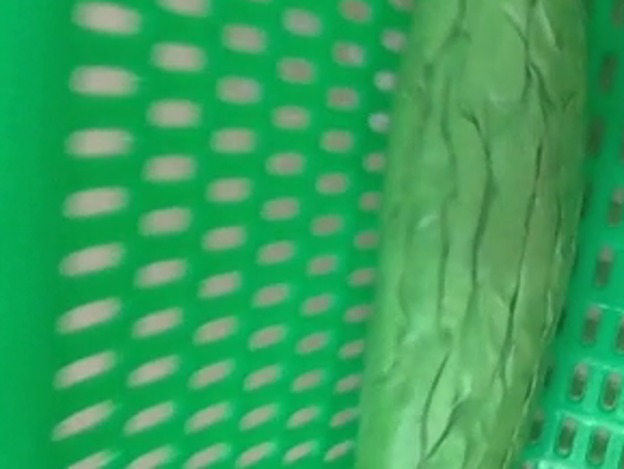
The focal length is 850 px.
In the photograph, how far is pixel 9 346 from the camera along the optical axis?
0.105 meters

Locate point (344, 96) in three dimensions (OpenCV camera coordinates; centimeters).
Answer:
(0.6, -2.2, 14.0)

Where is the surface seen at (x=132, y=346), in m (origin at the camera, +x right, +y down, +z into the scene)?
(-0.024, 0.015, 0.119)

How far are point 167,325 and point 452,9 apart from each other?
64mm

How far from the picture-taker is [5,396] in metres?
0.107

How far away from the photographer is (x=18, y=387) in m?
0.108

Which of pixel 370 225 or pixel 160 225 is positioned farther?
pixel 370 225

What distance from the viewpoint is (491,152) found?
0.435 ft

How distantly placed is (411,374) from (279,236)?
3.2 cm

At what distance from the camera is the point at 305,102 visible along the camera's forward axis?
13.3cm

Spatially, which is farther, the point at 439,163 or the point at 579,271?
the point at 579,271

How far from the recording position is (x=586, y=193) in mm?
154

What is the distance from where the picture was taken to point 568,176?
137mm

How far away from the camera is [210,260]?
0.414 ft

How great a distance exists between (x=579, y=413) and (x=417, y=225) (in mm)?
55

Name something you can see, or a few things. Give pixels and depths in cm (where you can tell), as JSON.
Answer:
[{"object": "ridged green toy cucumber", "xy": [471, 238], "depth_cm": 13.5}, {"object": "green mesh plastic basket", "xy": [39, 193]}]

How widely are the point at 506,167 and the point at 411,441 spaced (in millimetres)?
50

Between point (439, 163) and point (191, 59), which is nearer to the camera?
point (191, 59)
